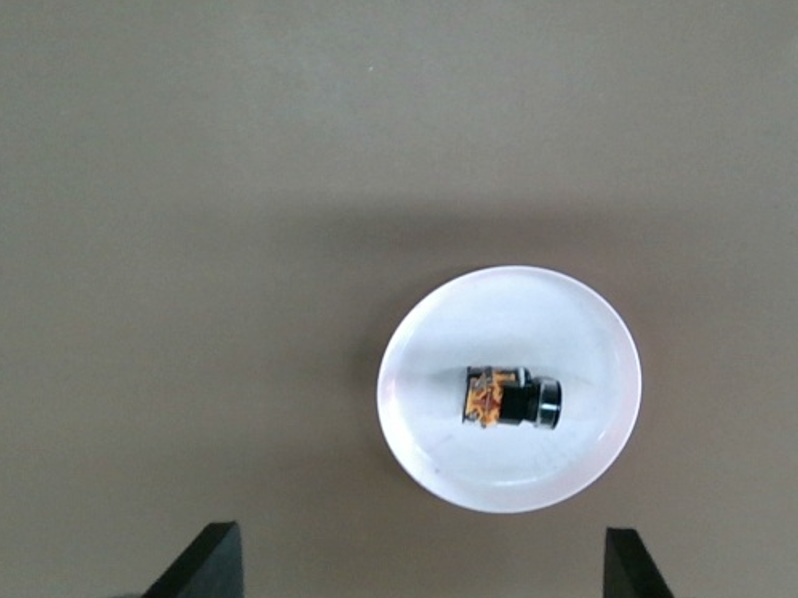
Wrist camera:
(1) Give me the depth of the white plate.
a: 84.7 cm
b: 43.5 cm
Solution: b: 43.5 cm
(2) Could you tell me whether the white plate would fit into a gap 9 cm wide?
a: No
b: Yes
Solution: a: No
